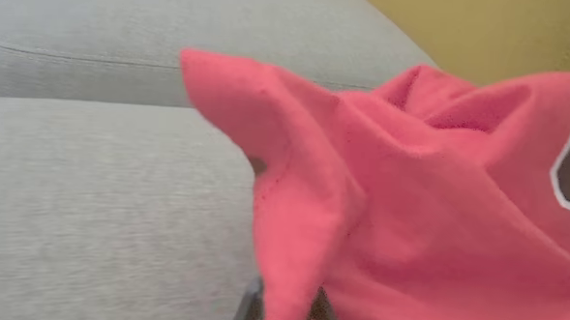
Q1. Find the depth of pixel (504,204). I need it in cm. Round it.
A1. 12 cm.

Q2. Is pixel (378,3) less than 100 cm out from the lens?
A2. Yes.

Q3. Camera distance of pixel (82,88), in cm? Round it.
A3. 42 cm.

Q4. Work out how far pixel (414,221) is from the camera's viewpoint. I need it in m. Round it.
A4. 0.12 m.

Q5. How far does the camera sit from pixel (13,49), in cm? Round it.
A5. 41 cm.

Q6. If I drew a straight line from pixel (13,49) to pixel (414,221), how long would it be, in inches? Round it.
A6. 16 in.

